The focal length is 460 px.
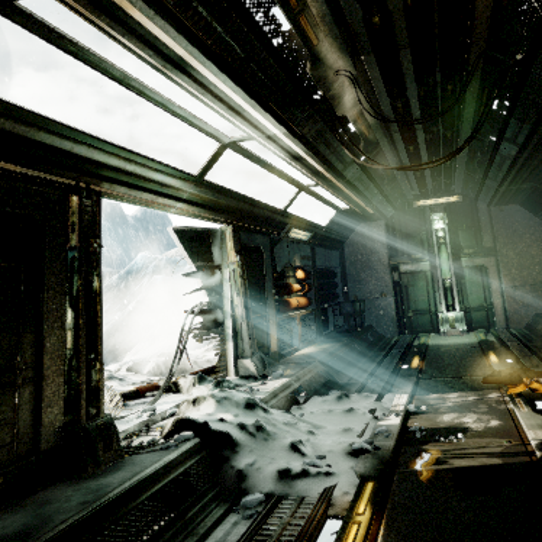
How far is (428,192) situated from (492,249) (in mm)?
3002

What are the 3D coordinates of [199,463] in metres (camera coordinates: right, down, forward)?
(-0.67, 1.86, 5.16)

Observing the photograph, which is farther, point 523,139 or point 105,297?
point 105,297

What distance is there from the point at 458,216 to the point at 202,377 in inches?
433

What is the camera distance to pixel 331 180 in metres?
9.39

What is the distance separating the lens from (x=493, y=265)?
48.8 feet

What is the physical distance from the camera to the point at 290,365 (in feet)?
31.3

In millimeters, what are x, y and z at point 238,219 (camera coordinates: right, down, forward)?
(-568, -985, 8642)

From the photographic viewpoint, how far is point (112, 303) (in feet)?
80.2

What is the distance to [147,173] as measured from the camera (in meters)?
5.80

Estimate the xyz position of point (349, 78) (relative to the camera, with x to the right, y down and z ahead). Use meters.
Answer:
(1.03, -2.51, 5.68)

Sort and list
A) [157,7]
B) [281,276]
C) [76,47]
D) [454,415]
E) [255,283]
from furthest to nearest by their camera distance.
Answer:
[281,276], [255,283], [454,415], [76,47], [157,7]

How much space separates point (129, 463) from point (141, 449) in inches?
12.5

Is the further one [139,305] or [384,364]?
[139,305]

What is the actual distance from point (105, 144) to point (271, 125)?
2.07m

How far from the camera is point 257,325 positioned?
9363 millimetres

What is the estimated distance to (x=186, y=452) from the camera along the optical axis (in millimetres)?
5126

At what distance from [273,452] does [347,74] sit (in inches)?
184

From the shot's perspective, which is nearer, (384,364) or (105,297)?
(384,364)

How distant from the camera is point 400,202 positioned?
1542cm

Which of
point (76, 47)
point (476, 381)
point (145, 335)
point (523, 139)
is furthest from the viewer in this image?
point (145, 335)

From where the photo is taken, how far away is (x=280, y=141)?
664cm

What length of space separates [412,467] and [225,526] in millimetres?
1931
